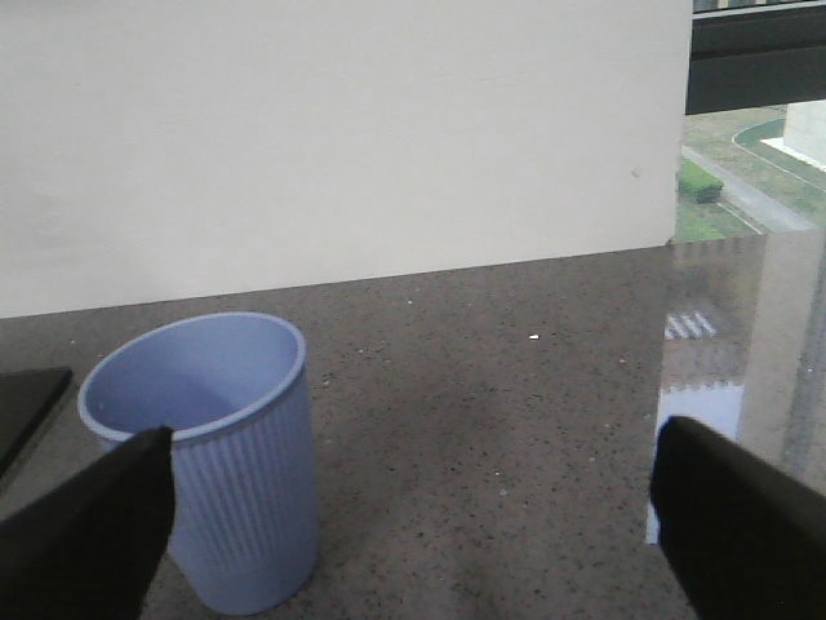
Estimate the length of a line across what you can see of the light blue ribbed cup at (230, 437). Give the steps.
Real size ≈ 12.0 cm
Opposite edges: (159, 328), (313, 562)
Size in the image = √((313 − 159)² + (562 − 328)²) = 280 px
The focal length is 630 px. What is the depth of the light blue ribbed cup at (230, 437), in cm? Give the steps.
Distance = focal length × real size ÷ size in the image = 630 × 12.0 ÷ 280 = 27.0 cm
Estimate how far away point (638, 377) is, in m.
0.39
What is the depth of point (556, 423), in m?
0.36
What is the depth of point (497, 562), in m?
0.28
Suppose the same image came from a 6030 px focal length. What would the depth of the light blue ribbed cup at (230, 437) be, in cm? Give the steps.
Distance = focal length × real size ÷ size in the image = 6030 × 12.0 ÷ 280 = 258.4 cm
